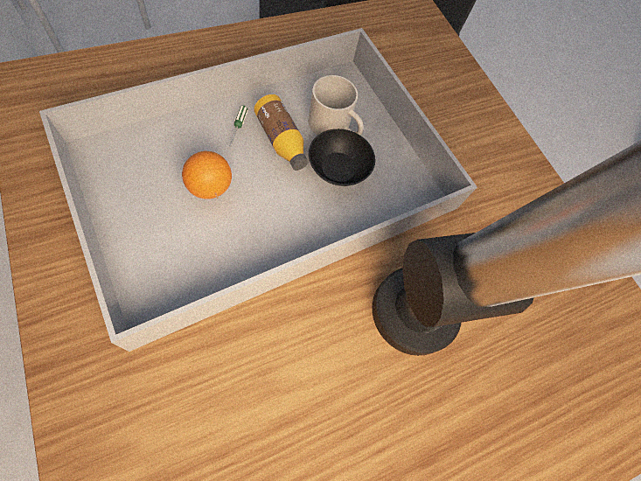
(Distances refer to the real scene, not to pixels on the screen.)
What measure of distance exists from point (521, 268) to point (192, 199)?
520 millimetres

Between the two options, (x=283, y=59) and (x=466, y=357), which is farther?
(x=283, y=59)

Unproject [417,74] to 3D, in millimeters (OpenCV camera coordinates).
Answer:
(210, -361, 869)

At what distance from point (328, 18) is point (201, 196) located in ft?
1.811

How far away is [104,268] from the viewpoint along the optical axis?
58.1cm

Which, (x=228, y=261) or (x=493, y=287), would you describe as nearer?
(x=493, y=287)

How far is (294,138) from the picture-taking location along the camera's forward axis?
2.251 feet

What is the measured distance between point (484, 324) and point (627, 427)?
0.255 m

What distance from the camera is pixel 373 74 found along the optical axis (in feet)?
2.642

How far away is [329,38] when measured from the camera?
77.0cm

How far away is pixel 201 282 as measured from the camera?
0.613 meters

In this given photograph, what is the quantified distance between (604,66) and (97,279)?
8.315 ft

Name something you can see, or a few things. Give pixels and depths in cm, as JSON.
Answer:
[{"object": "bowl", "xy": [341, 156], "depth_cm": 74.3}, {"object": "bottle", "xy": [281, 130], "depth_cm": 68.8}, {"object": "mug", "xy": [333, 98], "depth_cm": 77.2}, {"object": "screwdriver", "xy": [240, 120], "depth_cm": 73.2}]

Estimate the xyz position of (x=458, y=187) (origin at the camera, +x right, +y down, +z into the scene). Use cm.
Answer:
(24.2, -9.3, 70.3)

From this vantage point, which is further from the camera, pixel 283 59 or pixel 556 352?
pixel 283 59

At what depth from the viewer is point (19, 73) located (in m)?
0.728

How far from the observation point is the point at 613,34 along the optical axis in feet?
7.218

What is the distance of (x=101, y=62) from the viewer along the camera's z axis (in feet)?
2.509
